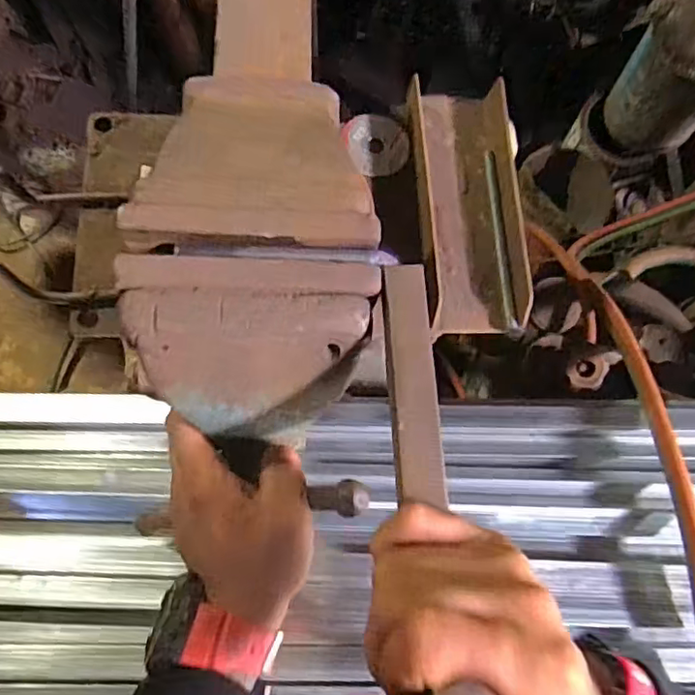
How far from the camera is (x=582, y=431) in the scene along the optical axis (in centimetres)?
57.0

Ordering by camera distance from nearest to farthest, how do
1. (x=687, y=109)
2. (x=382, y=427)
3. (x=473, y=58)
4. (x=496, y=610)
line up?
(x=496, y=610) < (x=382, y=427) < (x=687, y=109) < (x=473, y=58)

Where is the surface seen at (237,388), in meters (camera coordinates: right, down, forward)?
(-0.056, 0.021, 0.309)

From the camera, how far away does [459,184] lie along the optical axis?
55.0 centimetres

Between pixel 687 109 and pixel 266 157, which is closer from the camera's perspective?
pixel 266 157

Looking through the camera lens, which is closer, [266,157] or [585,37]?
[266,157]

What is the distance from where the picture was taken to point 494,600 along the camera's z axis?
0.681 feet

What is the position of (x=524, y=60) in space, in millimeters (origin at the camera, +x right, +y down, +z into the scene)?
(356, -579, 1218)

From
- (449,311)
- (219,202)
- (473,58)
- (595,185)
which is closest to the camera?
(219,202)

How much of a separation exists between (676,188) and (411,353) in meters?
1.08

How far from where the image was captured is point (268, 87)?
1.267 ft

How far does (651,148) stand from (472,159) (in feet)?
2.37

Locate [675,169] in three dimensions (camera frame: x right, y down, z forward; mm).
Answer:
(621, -336, 1145)

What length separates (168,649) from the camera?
0.31 meters

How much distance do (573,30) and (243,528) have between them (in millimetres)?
1114

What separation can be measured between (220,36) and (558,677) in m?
0.43

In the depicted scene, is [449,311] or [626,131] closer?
[449,311]

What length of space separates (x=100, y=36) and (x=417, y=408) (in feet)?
4.46

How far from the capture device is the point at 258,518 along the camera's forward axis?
319mm

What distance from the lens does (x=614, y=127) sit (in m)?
1.11

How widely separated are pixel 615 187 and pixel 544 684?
109.9 cm

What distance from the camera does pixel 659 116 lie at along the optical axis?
1.04 m

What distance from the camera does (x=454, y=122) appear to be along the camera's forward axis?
559 mm
